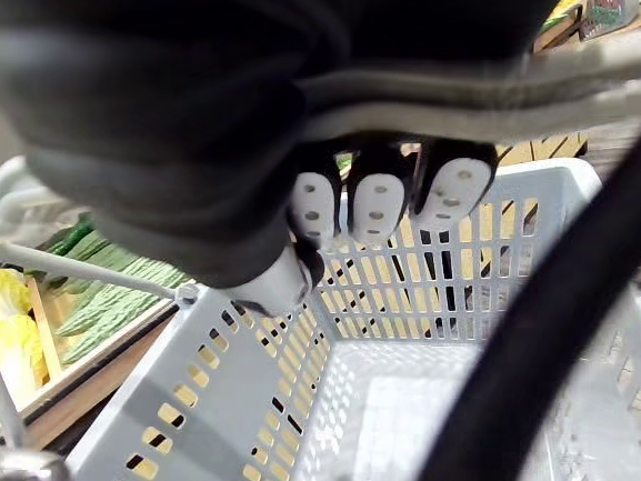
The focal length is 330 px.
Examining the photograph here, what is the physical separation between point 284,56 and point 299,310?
29.5 centimetres

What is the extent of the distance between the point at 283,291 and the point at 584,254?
0.068m

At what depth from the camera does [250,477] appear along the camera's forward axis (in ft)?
0.793

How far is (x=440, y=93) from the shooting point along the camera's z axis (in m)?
0.065

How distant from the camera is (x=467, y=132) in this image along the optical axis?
0.240 ft

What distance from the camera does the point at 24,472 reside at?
0.119 m

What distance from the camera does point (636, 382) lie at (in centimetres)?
14.6

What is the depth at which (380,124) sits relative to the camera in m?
0.072

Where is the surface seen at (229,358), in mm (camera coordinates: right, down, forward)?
(-68, 87, 245)

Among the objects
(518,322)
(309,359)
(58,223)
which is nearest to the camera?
(518,322)

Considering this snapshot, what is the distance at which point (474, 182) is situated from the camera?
0.271 feet

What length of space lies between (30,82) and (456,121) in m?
0.071

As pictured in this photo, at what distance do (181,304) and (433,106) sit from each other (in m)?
0.210

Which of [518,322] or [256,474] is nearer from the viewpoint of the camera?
[518,322]

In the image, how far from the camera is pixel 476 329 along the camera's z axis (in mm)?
314

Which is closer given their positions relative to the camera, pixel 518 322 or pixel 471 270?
pixel 518 322

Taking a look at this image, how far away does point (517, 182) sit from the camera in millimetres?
224

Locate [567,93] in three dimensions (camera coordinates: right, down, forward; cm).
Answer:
(4.6, -2.8, 6.4)

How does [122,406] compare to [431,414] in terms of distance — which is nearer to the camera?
[122,406]

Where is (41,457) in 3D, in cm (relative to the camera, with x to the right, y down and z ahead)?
(-11.5, 9.0, 13.2)

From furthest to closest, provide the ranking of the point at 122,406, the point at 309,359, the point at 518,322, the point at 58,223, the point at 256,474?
the point at 309,359 > the point at 256,474 > the point at 122,406 > the point at 58,223 > the point at 518,322

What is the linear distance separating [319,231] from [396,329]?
28.2cm
